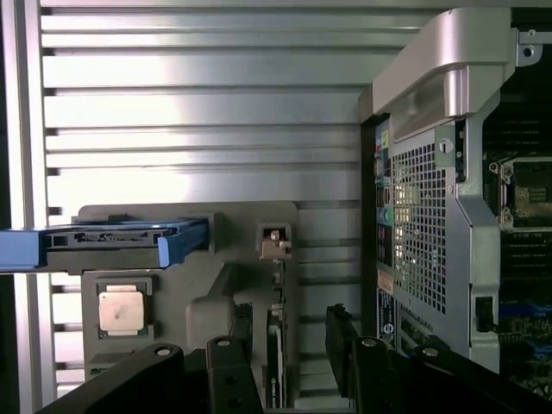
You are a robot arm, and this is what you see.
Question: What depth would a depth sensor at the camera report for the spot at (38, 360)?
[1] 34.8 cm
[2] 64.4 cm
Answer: 1

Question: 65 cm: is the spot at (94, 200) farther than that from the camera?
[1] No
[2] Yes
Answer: 1

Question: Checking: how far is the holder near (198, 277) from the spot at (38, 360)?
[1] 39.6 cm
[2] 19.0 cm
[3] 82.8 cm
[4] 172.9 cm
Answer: 2

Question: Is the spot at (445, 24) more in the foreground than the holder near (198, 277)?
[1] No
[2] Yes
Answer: 2

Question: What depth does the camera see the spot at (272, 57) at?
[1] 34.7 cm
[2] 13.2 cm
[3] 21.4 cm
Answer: 1

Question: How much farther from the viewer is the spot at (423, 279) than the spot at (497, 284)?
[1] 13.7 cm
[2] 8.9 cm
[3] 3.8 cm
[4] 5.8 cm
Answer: 4

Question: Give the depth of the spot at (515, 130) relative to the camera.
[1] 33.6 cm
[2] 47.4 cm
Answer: 1

